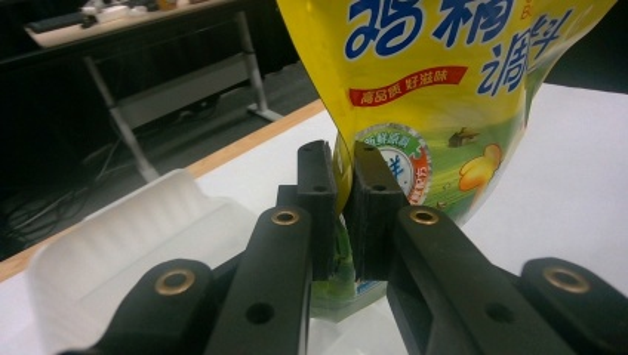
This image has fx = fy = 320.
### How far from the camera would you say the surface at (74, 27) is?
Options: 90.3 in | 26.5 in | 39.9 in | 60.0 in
39.9 in

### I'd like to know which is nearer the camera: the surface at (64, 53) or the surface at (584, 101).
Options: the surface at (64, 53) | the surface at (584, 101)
the surface at (584, 101)

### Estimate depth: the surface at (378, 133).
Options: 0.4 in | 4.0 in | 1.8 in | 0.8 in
4.0 in

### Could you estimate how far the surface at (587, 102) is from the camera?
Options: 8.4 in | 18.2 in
18.2 in

